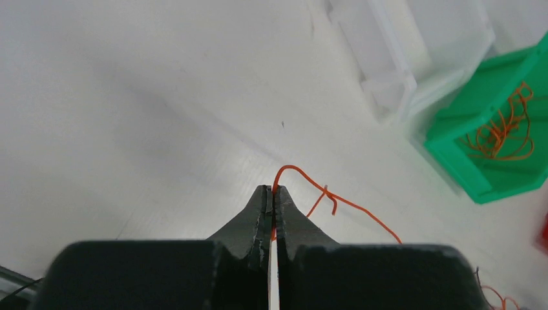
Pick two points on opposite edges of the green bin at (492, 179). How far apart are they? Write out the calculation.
True size ≈ 18.9 cm
Edges: (486, 60), (486, 202)
Apparent size = 202 - 60 = 142 px
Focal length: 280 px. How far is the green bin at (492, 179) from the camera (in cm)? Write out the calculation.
Distance from the camera = focal length × true size / apparent size = 280 × 18.9 / 142 = 37.3 cm
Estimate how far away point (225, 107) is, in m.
0.320
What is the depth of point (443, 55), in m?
0.341
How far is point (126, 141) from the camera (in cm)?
30.0
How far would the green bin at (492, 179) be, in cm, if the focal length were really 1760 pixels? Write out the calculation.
Distance from the camera = focal length × true size / apparent size = 1760 × 18.9 / 142 = 234.3 cm
